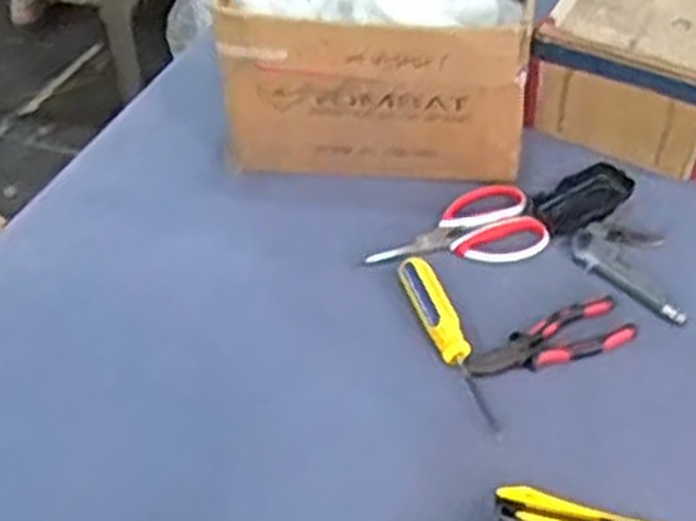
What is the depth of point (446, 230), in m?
0.966
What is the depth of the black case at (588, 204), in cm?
102.6
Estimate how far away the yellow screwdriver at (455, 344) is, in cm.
87.1
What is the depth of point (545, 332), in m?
0.881
